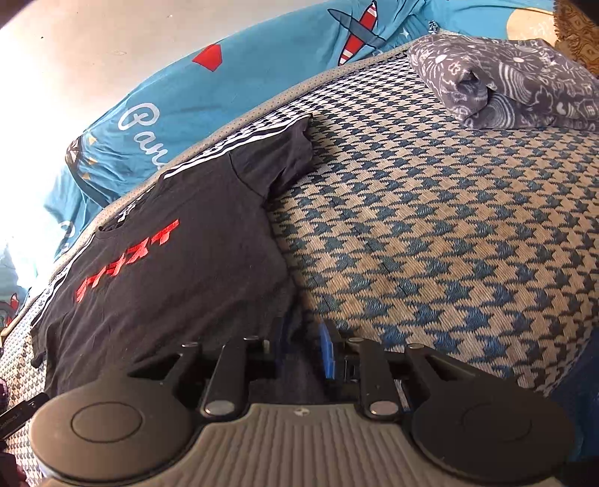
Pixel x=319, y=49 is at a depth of 17in.
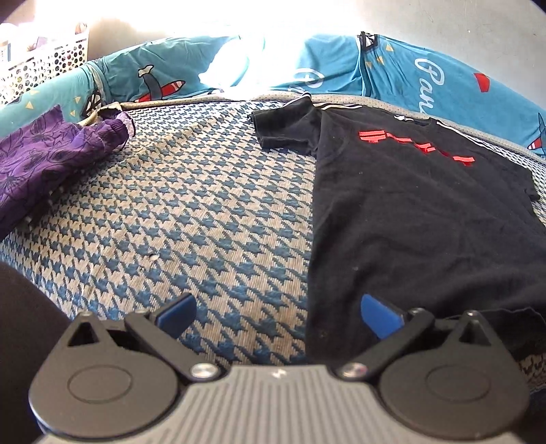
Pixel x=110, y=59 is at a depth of 18in.
